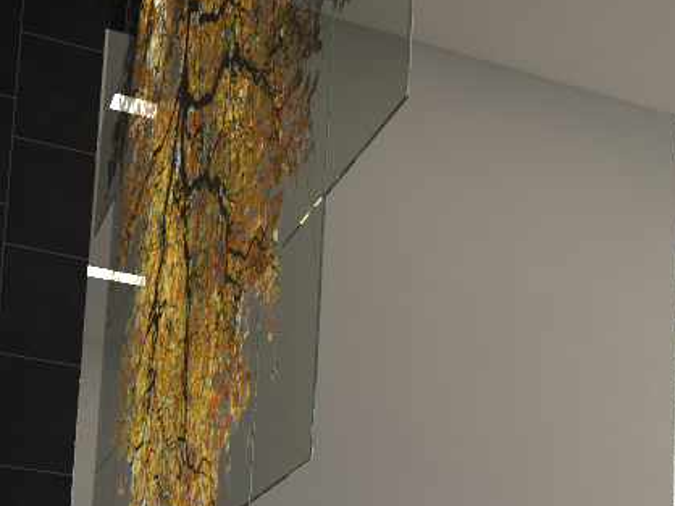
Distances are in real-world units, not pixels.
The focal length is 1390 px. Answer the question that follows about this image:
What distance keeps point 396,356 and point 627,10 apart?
225 cm

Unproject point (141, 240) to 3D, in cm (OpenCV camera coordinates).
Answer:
(-68, -3, 515)

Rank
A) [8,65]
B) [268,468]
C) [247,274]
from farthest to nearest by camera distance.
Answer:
[8,65]
[247,274]
[268,468]

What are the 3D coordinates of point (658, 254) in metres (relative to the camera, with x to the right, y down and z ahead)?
(1.96, 0.00, 8.72)

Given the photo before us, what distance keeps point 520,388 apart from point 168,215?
3790 mm

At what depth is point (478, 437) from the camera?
7.86 m

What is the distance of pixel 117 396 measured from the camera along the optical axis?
5.19 metres

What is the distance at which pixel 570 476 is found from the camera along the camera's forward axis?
7982mm

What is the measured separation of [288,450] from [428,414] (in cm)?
484

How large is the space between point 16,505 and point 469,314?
9.07 ft

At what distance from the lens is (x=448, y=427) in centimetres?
782

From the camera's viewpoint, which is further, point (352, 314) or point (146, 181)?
point (352, 314)

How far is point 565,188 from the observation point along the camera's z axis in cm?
864

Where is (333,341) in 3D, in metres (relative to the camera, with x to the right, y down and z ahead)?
(-0.03, 0.47, 7.76)

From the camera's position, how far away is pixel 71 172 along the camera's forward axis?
7.59m

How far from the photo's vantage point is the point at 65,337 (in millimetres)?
7264

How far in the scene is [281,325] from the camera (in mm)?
3231

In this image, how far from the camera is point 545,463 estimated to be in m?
7.95

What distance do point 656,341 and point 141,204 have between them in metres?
4.22

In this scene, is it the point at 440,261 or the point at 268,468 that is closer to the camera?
the point at 268,468

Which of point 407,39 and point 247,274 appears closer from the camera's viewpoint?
point 407,39

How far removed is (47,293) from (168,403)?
10.4 feet

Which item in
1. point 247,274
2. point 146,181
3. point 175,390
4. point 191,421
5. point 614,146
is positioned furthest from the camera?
point 614,146
